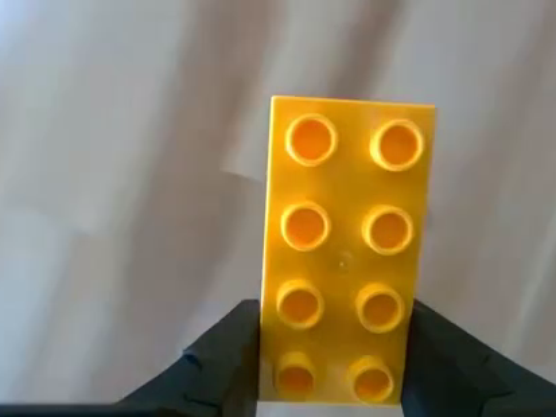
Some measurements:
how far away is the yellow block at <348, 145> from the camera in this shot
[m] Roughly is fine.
about 0.08 m
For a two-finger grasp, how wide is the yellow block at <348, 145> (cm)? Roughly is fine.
about 3 cm
